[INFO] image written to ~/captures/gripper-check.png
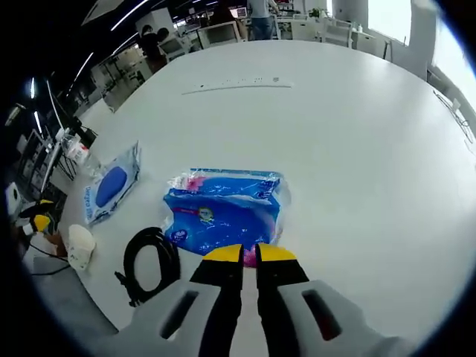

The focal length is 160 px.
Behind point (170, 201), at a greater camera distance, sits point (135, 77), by 273.3 cm.
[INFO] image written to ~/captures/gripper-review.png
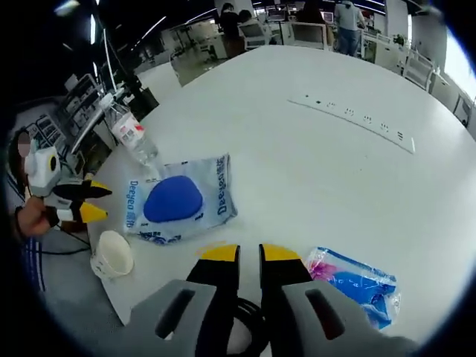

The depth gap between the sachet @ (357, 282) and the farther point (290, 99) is 20.2 cm.
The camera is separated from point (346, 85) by 30.8 cm.
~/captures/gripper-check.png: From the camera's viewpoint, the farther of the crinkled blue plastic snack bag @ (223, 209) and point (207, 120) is point (207, 120).
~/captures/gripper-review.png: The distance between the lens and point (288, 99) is 30.9 cm.
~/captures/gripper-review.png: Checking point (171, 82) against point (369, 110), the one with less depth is point (369, 110).
